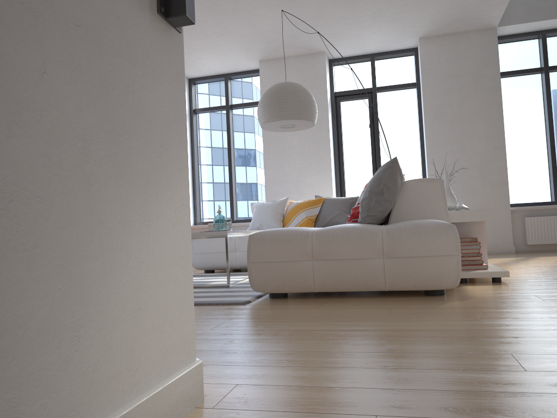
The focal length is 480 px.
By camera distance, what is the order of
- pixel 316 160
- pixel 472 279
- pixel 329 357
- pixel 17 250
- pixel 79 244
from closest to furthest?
pixel 17 250, pixel 79 244, pixel 329 357, pixel 472 279, pixel 316 160

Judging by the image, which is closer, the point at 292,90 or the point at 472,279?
the point at 472,279

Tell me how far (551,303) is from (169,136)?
2.06 metres

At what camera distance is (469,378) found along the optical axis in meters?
1.25

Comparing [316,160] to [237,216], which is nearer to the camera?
[316,160]

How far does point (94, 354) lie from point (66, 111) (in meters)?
0.40

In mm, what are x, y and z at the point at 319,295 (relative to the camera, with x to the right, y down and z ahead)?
(260, 546, 3058)

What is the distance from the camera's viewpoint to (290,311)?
249 centimetres

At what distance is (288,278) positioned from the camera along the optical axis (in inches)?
114

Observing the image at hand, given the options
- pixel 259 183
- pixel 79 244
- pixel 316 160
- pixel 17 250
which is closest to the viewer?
pixel 17 250

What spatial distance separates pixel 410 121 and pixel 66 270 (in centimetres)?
687

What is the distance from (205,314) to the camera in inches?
98.4

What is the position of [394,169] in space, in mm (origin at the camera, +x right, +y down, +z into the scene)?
(740, -251, 3074)

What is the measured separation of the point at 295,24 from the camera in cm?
601

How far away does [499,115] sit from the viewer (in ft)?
20.9

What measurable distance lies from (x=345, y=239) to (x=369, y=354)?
1.31 metres

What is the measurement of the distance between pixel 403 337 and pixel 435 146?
523 centimetres

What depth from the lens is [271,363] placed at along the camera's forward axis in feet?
4.89

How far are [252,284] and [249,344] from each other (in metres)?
1.20

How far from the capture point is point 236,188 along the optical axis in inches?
304

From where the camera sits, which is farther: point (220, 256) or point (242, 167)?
point (242, 167)

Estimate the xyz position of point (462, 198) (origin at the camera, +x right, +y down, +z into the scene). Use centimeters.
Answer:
(245, -13, 643)

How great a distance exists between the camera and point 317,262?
286 centimetres
